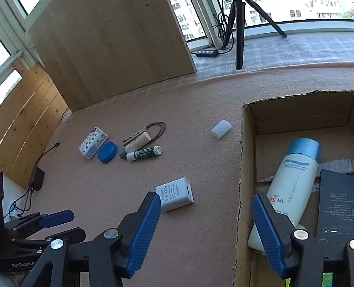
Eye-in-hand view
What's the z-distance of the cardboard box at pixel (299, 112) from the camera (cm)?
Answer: About 22.2 cm.
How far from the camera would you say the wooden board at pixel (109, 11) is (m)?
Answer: About 0.402 m.
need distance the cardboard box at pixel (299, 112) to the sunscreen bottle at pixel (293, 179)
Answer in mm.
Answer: About 101 mm.
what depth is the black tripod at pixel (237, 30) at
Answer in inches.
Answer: About 14.1 in.
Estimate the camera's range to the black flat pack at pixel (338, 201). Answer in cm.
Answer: About 15.8 cm.
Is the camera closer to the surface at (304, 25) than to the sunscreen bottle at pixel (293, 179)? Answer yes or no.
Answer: No.
